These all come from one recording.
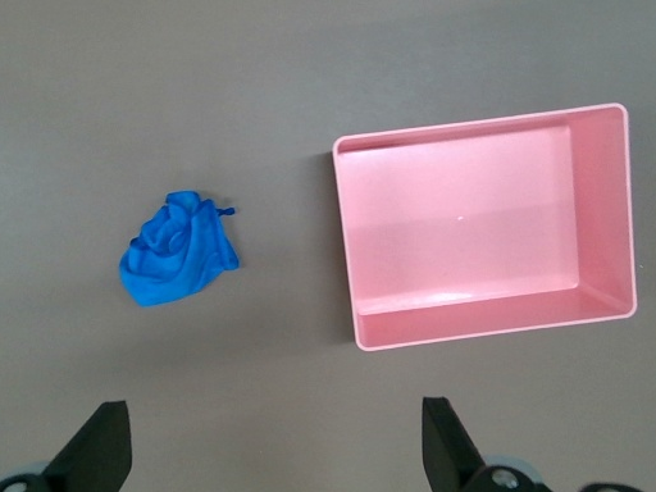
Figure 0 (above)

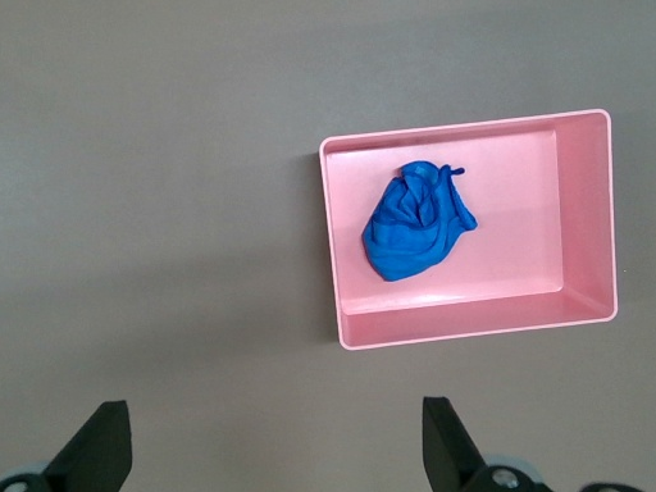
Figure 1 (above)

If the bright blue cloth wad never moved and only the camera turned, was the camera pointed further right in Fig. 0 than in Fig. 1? yes
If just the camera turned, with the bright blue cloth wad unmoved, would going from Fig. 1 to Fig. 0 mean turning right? yes
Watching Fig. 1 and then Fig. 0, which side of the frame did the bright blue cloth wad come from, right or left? right
